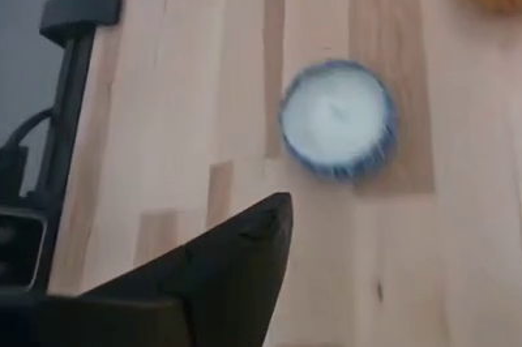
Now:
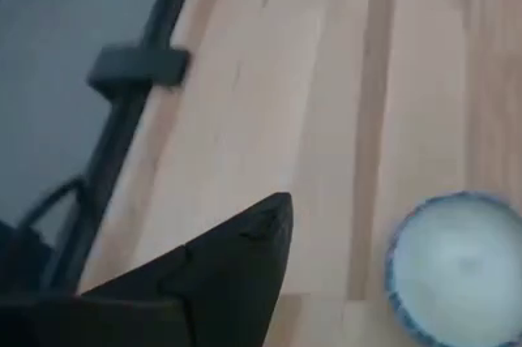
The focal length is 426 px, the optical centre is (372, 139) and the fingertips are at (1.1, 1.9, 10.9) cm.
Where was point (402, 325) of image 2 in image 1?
[305, 169]
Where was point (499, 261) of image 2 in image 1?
[362, 108]
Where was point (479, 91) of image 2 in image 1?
out of view
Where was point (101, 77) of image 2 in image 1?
[50, 27]
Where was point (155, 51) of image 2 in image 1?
out of view
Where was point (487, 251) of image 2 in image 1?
[354, 101]
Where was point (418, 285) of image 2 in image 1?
[304, 130]
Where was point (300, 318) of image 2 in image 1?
[234, 180]
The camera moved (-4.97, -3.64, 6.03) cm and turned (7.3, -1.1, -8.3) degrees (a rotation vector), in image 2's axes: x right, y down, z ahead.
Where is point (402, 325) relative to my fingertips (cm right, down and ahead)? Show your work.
In image 1: (305, 169)
Lens distortion: small
Without the rotation = (305, 169) rotated by (-7.3, 1.1, 8.3) degrees = (305, 214)
Parallax in y = 214 - 325 = -111 px
Pixels from centre = 214 - 139 = 75 px
Depth = (focal length * move down - pixels from centre * move ahead) / parallax = (426 * (-3.64) - 75 * 6.03) / (-111) = (-1550.64 - 452.25) / (-111) = -2002.89 / (-111) = 18.0 cm
Right of the camera = (x - centre x) * depth / focal length = (402 - 372) * 18.0 / 426 = 1.3 cm
Down from the camera = (y - centre y) * depth / focal length = (325 - 139) * 18.0 / 426 = 7.9 cm
From the fingertips = (right, down, depth) - fingertips = (1.3, 7.9, 18.0) - (1.1, 1.9, 10.9) = (0.2, 6.0, 7.1) cm
Between the fingers? no
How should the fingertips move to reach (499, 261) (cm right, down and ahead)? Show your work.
In image 1: (362, 108)
Lens distortion: small
Without the rotation = (362, 108) rotated by (-7.3, 1.1, 8.3) degrees = (371, 162)
Parallax in x = 371 - 499 = -128 px
Pixels from centre = 371 - 372 = -1 px
Depth = (focal length * move right - pixels from centre * move ahead) / parallax = (426 * (-4.97) - (-1) * 6.03) / (-128) = (-2117.22 - (-6.03)) / (-128) = -2111.19 / (-128) = 16.5 cm
Right of the camera = (x - centre x) * depth / focal length = (499 - 372) * 16.5 / 426 = 4.9 cm
Down from the camera = (y - centre y) * depth / focal length = (261 - 139) * 16.5 / 426 = 4.7 cm
From the fingertips = (right, down, depth) - fingertips = (4.9, 4.7, 16.5) - (1.1, 1.9, 10.9) = (3.8, 2.8, 5.6) cm
Between the fingers? no
